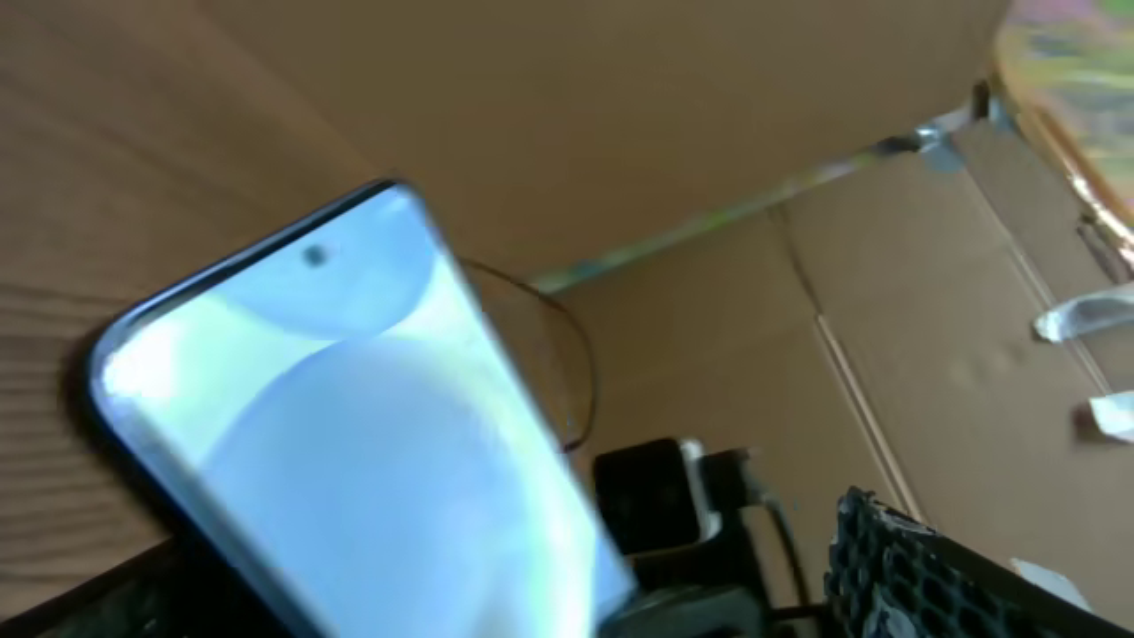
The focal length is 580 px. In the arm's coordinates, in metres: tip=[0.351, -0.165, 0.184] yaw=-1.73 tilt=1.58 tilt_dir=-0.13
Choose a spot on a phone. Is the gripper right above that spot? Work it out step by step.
Phone: at (337, 426)
Where the gripper would land: (472, 554)
Gap right in the picture ≈ -0.034 m
Gap up in the picture ≈ -0.004 m
Picture right, in the arm's axes = (cos(yaw), sin(yaw)) = (cos(-1.73), sin(-1.73)) = (-0.159, -0.987)
Picture up, in the arm's axes = (-sin(yaw), cos(yaw)) = (0.987, -0.159)
Move = gap right × picture right + gap up × picture up = -0.034 × (-0.159, -0.987) + (-0.004) × (0.987, -0.159) = (0.001, 0.034) m
Goal = tip + move = (0.351, -0.165) + (0.001, 0.034) = (0.352, -0.131) m
Length of the move = √(0.001² + 0.034²) = 0.034 m
Lined up (within 0.02 m)? 0.034 ≥ 0.02, so no
